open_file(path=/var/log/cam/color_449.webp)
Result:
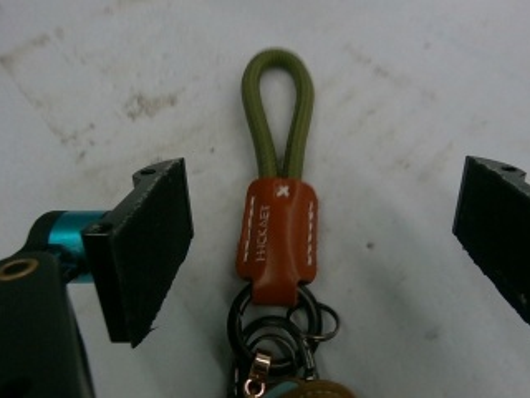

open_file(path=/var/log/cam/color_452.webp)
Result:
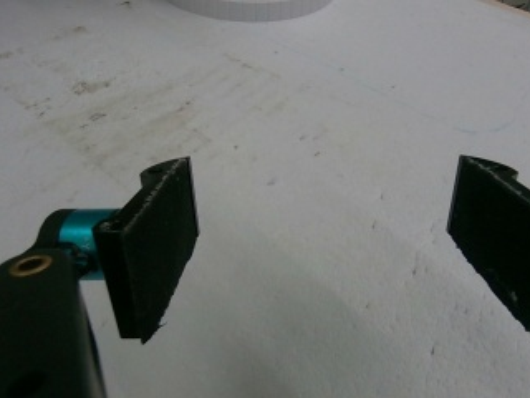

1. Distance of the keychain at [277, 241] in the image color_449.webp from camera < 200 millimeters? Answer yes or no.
Yes
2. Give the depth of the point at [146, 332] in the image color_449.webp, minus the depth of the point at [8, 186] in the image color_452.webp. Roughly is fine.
-97 millimeters
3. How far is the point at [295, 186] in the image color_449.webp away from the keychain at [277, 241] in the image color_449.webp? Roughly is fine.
18 millimeters
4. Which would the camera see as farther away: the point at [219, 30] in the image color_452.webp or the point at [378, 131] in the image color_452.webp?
The point at [219, 30] in the image color_452.webp
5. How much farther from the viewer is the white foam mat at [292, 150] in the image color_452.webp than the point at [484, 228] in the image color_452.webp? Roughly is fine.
106 millimeters
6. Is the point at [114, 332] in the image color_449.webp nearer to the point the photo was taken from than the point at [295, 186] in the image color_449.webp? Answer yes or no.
Yes
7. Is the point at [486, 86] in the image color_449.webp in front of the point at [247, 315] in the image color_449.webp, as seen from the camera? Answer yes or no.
No
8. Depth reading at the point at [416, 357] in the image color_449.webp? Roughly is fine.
100 millimeters
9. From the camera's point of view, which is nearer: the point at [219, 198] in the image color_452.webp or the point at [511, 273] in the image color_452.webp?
The point at [511, 273] in the image color_452.webp
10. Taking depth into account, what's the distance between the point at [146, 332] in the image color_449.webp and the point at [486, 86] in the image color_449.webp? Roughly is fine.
154 millimeters
